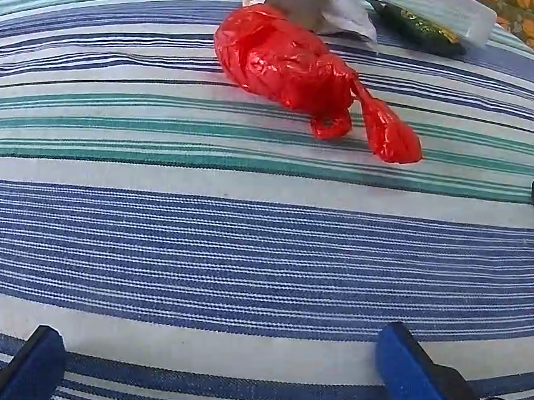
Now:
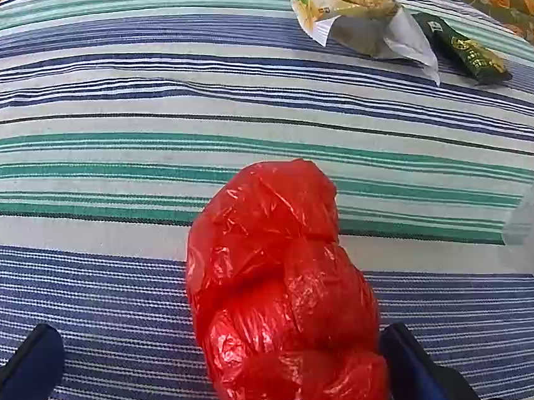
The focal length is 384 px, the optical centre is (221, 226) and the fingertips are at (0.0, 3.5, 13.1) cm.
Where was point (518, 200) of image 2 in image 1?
[457, 157]
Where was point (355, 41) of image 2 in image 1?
[295, 17]
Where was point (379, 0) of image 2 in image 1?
out of view
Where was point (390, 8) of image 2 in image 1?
out of view
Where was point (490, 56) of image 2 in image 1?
[440, 33]
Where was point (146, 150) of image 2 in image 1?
[83, 107]
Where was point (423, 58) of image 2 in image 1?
[361, 30]
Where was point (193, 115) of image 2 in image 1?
[128, 80]
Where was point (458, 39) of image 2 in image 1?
[407, 17]
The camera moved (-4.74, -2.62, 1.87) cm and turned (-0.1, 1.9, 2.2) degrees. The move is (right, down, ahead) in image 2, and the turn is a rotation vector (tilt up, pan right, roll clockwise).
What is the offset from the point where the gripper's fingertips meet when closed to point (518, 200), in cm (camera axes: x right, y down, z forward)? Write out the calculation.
In image 1: (457, 157)
Lens distortion: too large to triangulate
Depth ≈ 15.0 cm
Right of the camera ≈ 14.9 cm
Down from the camera ≈ -1.3 cm
From the fingertips = (right, down, depth) - fingertips = (14.9, -1.3, 15.0) - (0.0, 3.5, 13.1) = (14.9, -4.8, 1.9) cm
Between the fingers? no
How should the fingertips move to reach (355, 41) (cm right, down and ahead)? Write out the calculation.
In image 1: (295, 17)
Lens distortion: too large to triangulate
Depth ≈ 20.0 cm
Right of the camera ≈ 8.0 cm
Down from the camera ≈ -11.0 cm
From the fingertips = (right, down, depth) - fingertips = (8.0, -11.0, 20.0) - (0.0, 3.5, 13.1) = (8.0, -14.5, 6.9) cm
Between the fingers? no
